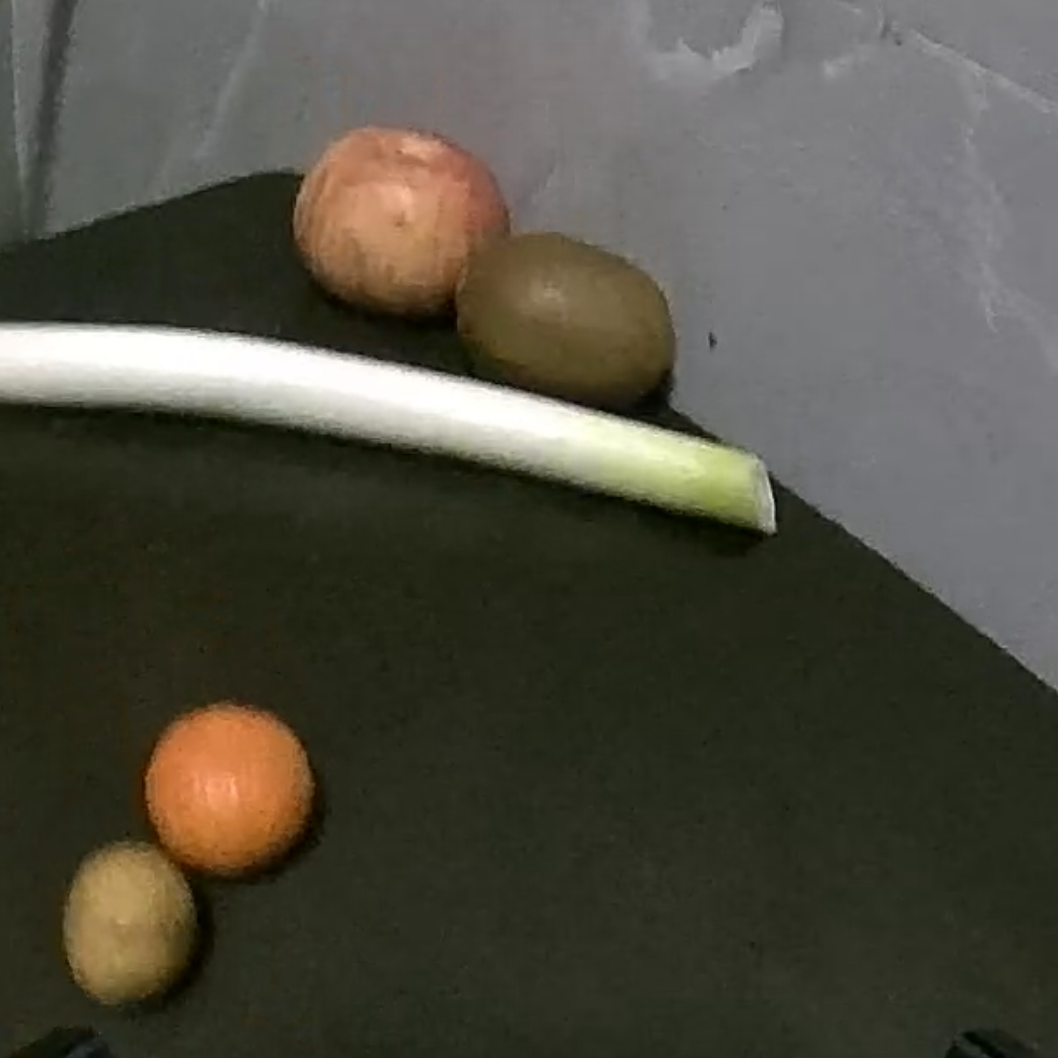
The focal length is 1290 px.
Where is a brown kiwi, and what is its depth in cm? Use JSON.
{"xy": [560, 314], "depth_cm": 35.6}
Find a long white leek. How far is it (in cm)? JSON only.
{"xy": [135, 369], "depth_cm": 33.8}
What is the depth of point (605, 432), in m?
0.349
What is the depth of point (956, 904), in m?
0.291
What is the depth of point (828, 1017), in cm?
26.5
